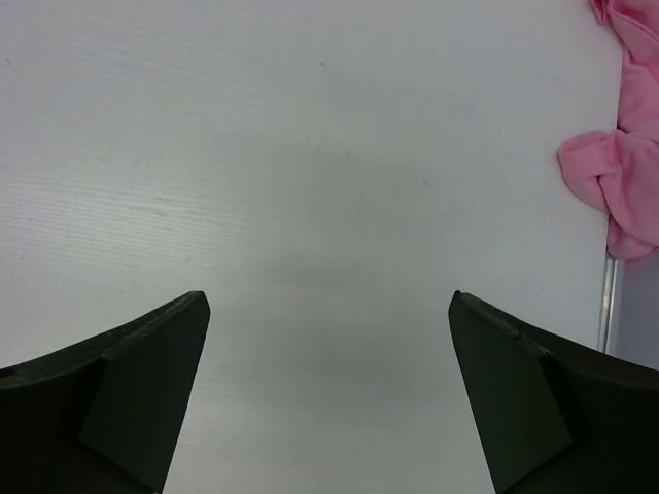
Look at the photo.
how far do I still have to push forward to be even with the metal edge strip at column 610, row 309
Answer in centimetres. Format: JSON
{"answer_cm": 11.2}
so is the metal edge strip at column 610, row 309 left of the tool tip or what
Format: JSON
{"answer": false}
